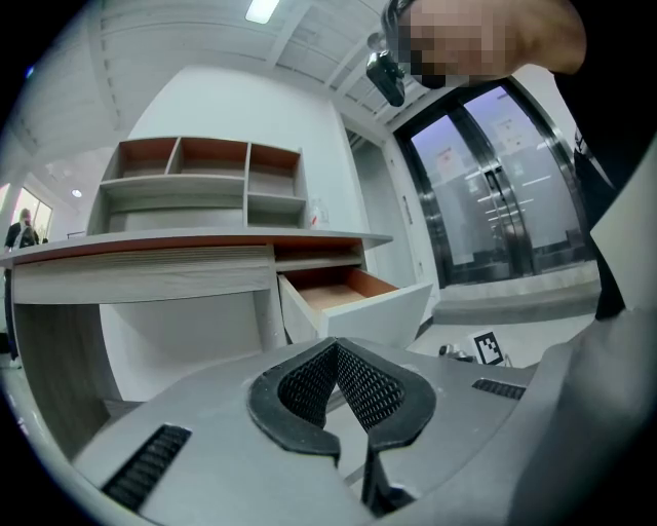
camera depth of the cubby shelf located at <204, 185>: 0.450 meters.
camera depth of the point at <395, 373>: 0.061 meters.
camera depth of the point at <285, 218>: 0.687 meters.
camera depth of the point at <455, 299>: 1.393 meters.
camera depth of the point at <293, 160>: 0.689 meters.
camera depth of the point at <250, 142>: 0.523 meters.
